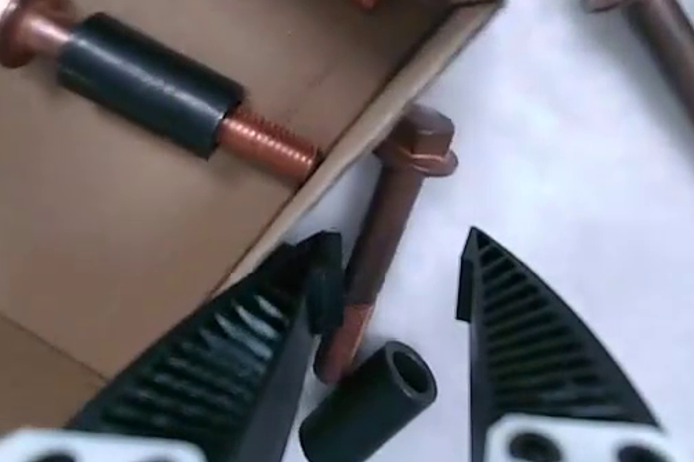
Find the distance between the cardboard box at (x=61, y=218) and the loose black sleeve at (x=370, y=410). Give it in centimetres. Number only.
10
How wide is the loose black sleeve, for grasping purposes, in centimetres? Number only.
2
